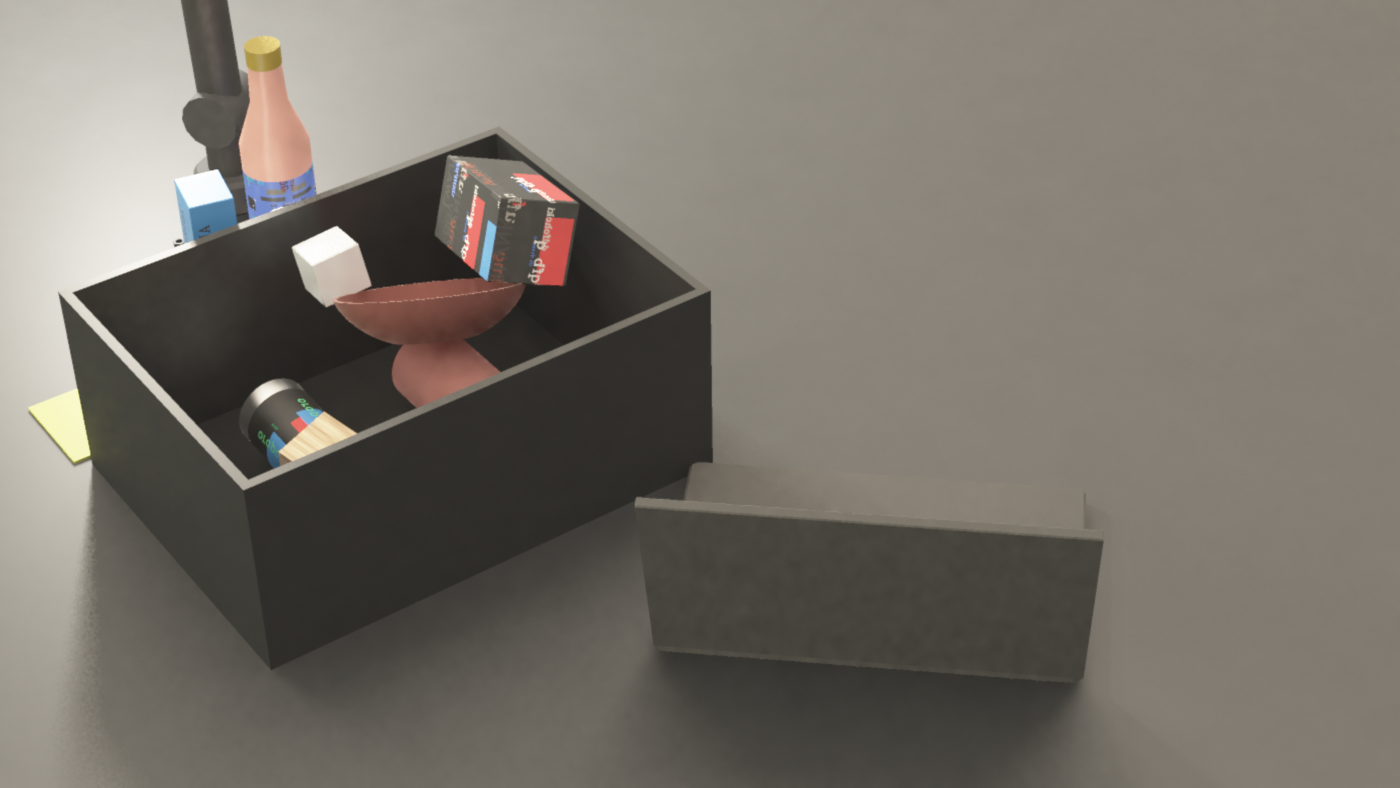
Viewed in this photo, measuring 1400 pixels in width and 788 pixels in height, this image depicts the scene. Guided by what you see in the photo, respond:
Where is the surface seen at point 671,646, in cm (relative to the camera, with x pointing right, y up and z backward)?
(-2.1, -18.5, -189.7)

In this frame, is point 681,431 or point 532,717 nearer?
point 532,717

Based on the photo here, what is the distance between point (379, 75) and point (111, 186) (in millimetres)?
305

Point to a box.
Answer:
(506,221)

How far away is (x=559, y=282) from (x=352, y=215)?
0.20 metres

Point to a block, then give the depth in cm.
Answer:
(331, 266), 204.3 cm

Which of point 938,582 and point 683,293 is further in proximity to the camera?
point 683,293

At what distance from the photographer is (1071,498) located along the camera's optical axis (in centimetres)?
202.1

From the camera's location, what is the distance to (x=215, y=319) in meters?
2.08

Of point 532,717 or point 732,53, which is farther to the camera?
point 732,53

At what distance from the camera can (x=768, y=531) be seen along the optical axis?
1747mm

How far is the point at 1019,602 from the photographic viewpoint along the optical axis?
178.7 centimetres

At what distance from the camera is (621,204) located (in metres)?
2.38

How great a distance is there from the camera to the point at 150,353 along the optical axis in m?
2.06

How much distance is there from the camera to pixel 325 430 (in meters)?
1.93

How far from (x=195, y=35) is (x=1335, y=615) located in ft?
3.58

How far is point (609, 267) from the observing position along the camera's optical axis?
208.4cm

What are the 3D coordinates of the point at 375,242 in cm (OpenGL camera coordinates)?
(-26.8, 12.5, -214.2)

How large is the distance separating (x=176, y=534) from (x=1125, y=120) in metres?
1.03
